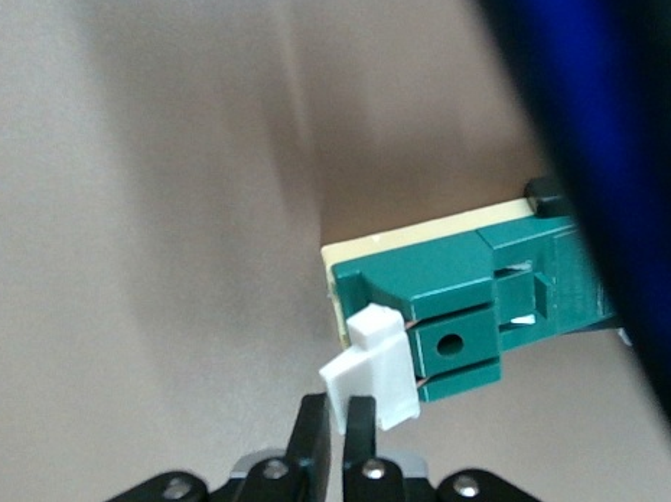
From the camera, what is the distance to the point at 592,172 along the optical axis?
0.183m

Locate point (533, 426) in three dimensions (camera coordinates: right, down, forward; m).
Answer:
(0.092, 0.081, 0.255)

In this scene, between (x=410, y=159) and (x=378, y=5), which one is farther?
(x=410, y=159)

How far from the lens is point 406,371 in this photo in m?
0.170

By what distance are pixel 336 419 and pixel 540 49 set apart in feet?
0.430

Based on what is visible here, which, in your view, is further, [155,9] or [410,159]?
[410,159]

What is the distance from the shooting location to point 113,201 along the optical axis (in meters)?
0.185

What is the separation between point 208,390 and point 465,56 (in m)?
0.155

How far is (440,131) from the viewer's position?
192 mm

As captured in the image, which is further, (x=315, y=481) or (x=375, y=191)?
(x=375, y=191)

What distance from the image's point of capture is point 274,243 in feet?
0.654

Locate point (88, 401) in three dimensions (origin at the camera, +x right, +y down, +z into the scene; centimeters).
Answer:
(-9.0, 5.5, 21.4)

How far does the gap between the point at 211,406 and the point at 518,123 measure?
0.158 meters

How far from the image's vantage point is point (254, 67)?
0.175 meters

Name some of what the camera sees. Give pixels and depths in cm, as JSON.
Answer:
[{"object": "white block", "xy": [375, 368], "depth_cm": 16.4}]

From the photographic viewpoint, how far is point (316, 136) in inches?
7.33

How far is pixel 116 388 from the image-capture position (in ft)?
0.701
